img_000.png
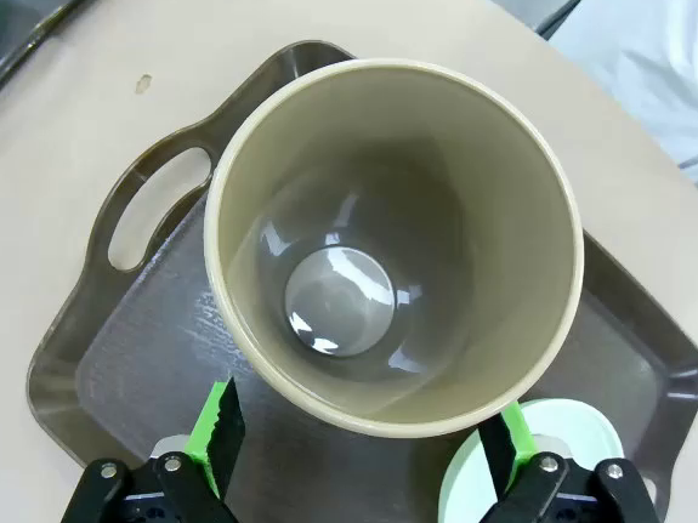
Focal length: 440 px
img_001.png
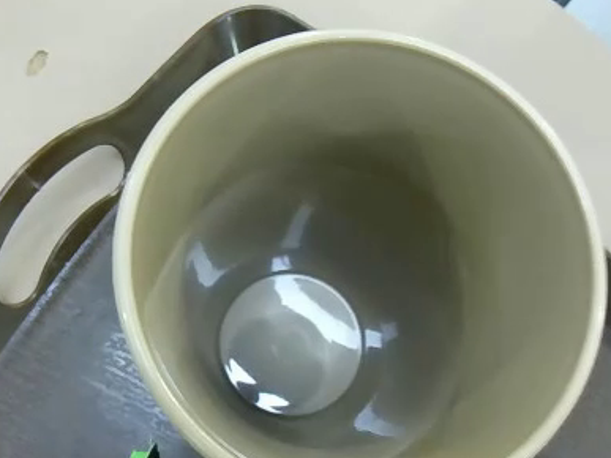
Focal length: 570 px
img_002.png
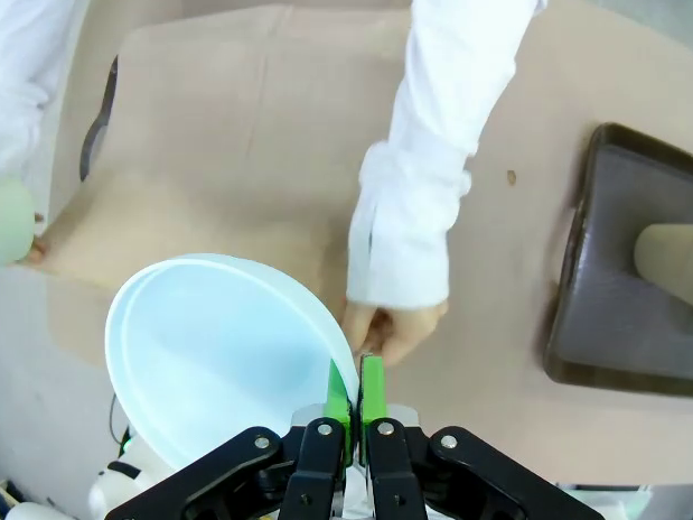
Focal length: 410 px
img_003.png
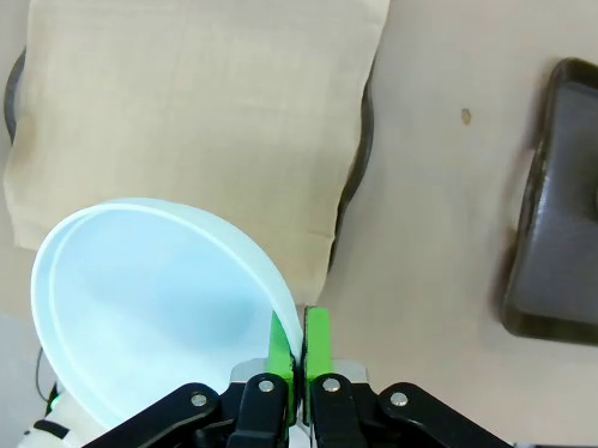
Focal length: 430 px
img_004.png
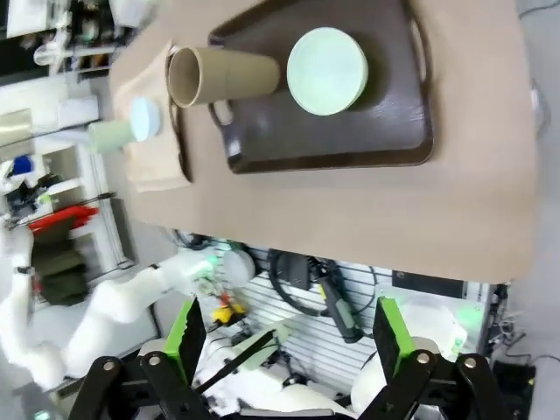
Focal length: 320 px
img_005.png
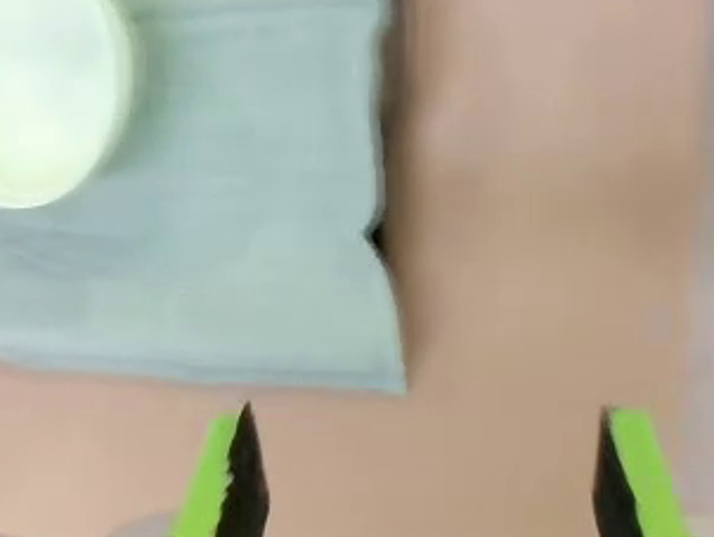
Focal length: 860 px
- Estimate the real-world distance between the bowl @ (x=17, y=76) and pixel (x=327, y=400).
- ~208 mm
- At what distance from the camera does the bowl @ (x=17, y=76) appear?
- ~353 mm
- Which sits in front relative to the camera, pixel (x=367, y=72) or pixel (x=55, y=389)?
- Pixel (x=367, y=72)
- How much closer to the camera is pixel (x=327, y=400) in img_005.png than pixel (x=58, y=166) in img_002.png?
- 63 mm
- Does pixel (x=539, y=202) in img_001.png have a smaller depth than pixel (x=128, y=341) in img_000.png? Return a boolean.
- True
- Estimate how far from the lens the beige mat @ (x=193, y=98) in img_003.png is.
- ~418 mm
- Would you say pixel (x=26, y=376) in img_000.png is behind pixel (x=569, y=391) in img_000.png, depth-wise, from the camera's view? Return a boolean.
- False
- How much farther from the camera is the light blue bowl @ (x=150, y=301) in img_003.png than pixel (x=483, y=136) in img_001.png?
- 52 mm
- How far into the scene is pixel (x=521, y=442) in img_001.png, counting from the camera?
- ~88 mm
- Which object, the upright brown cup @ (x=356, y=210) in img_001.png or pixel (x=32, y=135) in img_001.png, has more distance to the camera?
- Pixel (x=32, y=135) in img_001.png
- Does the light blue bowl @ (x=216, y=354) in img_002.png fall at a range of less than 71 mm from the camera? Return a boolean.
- False
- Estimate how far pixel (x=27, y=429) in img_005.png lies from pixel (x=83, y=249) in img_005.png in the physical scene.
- ~132 mm
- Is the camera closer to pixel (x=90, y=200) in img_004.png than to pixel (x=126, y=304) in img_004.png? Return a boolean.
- False
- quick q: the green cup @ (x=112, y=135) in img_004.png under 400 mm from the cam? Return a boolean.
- False
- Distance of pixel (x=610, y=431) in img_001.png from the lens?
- ~252 mm
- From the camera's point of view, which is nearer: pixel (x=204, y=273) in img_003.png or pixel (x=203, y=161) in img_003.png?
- Pixel (x=204, y=273) in img_003.png
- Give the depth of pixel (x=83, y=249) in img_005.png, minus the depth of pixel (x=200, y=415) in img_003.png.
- 314 mm
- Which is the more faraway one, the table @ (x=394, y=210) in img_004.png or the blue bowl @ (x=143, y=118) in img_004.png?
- The blue bowl
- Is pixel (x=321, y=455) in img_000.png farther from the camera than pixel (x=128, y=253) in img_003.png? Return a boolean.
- True
